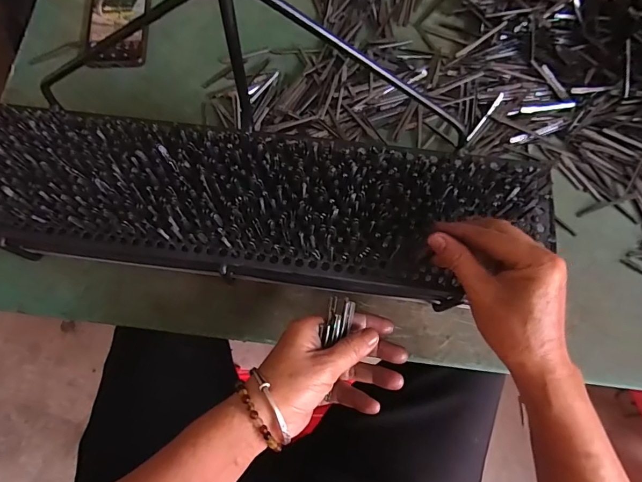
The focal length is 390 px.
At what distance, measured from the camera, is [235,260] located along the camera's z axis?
350 mm

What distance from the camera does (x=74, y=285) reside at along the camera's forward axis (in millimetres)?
402

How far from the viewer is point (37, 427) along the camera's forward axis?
891 mm

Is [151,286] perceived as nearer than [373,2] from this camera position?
Yes

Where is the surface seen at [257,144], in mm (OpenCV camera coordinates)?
(-62, -91, 370)

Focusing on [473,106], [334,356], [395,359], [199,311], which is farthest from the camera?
[473,106]

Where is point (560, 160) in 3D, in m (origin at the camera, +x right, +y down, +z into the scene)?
(0.272, -0.091, 0.473)

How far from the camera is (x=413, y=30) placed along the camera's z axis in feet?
1.726

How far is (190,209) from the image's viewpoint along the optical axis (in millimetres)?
345

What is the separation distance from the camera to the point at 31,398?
3.057 ft

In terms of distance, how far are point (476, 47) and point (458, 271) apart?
0.344 metres

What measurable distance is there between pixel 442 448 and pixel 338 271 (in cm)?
23.1

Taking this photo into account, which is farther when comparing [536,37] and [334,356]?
[536,37]

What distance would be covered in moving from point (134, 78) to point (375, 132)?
1.029 feet

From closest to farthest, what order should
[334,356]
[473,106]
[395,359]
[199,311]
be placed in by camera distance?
[334,356]
[395,359]
[199,311]
[473,106]

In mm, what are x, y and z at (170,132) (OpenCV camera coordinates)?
(-147, -104, 371)

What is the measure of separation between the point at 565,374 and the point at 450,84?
35.4cm

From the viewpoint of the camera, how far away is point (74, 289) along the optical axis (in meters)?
0.401

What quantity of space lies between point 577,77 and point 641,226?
0.191 metres

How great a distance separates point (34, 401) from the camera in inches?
36.51

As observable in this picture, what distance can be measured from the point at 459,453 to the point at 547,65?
0.467m

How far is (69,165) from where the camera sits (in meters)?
0.350

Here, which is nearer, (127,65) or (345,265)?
(345,265)
